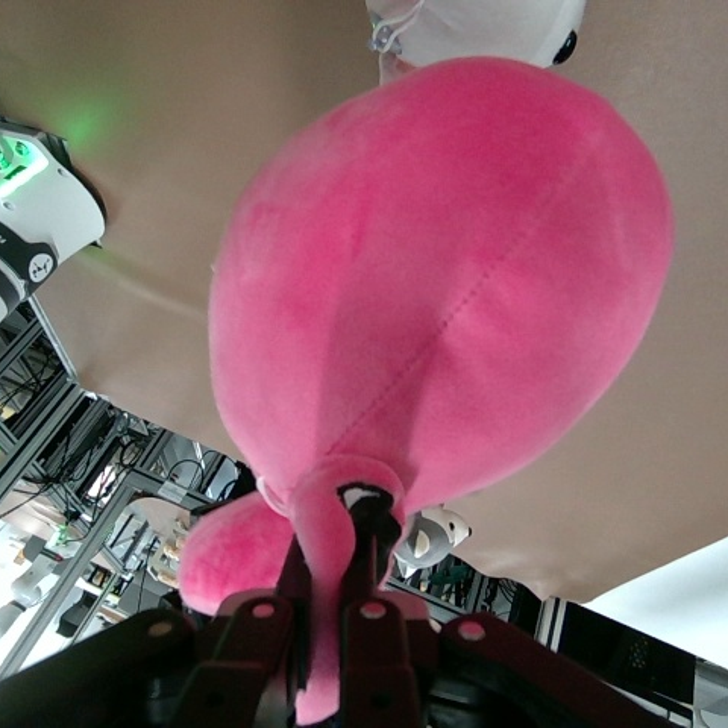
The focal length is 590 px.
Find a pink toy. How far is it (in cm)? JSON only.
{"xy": [445, 261], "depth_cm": 14.7}
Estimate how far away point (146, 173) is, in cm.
69.2
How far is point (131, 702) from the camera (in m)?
0.104
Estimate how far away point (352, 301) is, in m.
0.149
